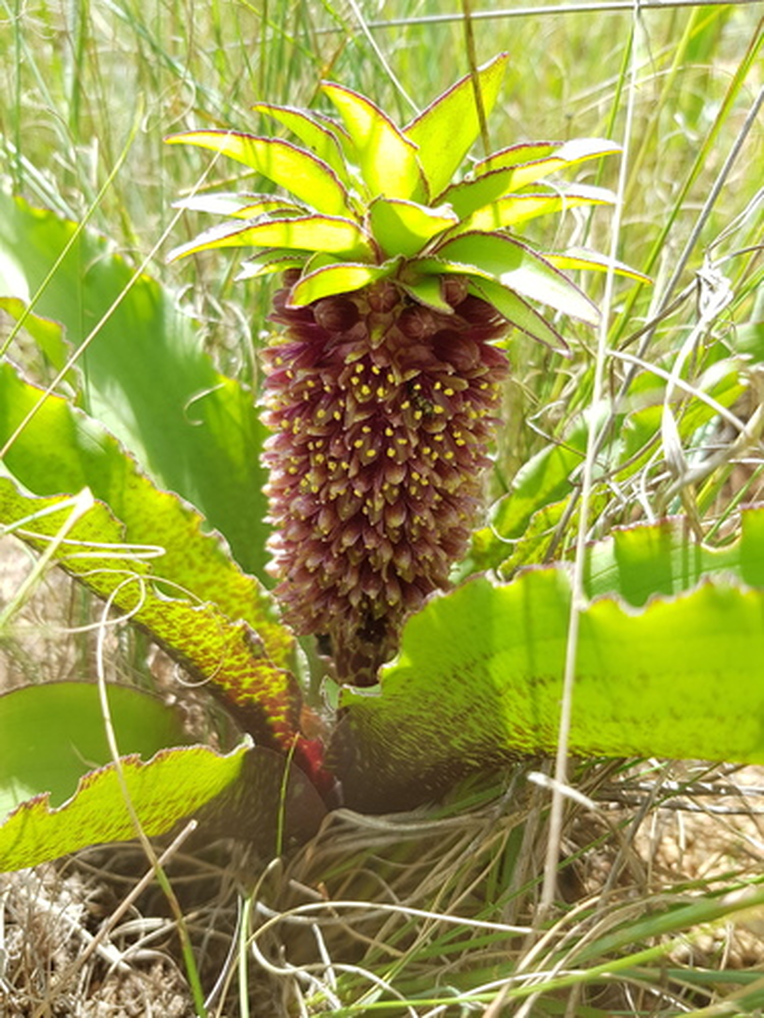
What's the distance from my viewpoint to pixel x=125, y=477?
14.7 in

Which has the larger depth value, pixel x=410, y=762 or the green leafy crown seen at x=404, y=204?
Pixel x=410, y=762

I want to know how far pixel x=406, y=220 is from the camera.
12.7 in

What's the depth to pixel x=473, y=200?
13.5 in

